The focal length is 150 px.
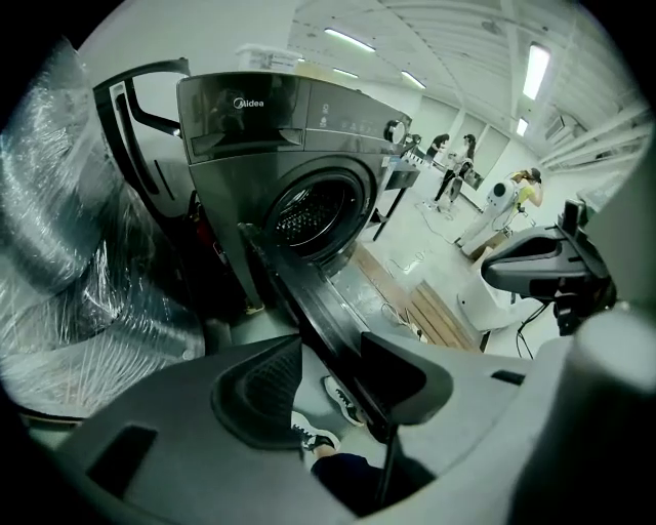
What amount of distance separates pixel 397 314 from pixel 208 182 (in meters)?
1.042

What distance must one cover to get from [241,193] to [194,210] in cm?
41.0

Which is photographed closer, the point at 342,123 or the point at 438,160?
the point at 342,123

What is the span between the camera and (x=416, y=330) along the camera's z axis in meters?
0.862

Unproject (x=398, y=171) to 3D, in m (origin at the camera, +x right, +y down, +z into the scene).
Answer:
(0.429, -0.560, 0.855)

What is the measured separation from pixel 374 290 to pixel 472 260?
2.220m

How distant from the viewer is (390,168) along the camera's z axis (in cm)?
47.4

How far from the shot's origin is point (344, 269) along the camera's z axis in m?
1.010

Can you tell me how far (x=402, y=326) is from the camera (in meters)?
0.854

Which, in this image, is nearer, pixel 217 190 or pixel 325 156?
pixel 217 190

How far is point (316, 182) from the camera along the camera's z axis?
35.3 centimetres

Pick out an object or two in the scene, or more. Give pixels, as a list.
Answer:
- washing machine [257, 114]

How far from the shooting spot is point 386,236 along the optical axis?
5.828 feet

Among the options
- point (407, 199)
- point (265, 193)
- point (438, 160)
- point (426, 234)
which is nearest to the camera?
point (265, 193)

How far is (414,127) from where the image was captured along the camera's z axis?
383.2 cm

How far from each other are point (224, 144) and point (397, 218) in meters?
2.238

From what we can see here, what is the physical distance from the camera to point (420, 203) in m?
2.651

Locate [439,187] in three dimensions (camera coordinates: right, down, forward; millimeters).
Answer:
(2229, -1498, 2612)
